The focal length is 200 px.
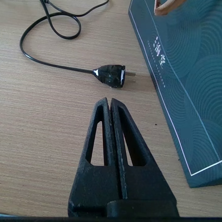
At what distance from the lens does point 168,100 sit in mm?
244

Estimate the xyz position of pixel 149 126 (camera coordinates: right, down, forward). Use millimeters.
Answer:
(47, 19, 247)

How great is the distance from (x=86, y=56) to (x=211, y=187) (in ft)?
0.76

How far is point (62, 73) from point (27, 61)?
0.187 feet

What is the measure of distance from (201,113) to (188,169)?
0.07 meters

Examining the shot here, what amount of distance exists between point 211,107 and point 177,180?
88 mm

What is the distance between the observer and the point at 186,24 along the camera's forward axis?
19.3cm

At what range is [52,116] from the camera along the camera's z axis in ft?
0.77

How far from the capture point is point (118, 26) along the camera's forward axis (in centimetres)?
33.7

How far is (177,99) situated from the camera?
0.23 meters

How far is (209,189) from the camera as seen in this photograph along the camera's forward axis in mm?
217

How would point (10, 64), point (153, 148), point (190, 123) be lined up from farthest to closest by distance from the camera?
point (10, 64) > point (153, 148) > point (190, 123)

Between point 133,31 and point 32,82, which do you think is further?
point 133,31

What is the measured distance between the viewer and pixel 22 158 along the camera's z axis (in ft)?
0.67

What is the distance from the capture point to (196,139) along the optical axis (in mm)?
199

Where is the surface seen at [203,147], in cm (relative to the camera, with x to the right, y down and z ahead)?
(8.5, 3.3, 18.9)

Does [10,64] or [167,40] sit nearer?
[167,40]
